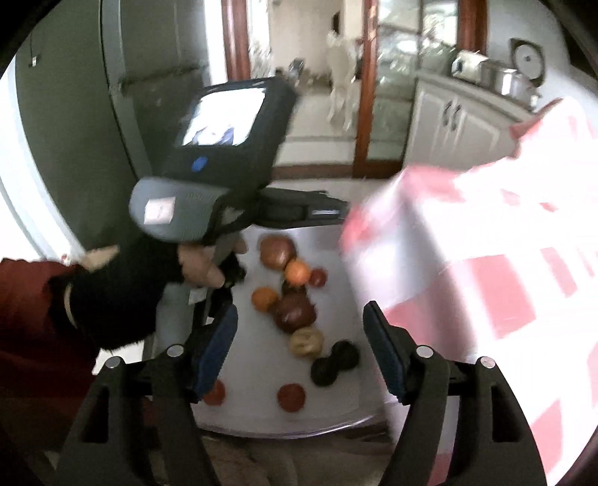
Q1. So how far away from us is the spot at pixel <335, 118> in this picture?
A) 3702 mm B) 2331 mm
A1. B) 2331 mm

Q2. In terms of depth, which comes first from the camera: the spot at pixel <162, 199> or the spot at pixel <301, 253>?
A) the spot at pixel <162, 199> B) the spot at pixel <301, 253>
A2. A) the spot at pixel <162, 199>

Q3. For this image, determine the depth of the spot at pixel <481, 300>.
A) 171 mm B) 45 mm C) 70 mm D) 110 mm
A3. D) 110 mm

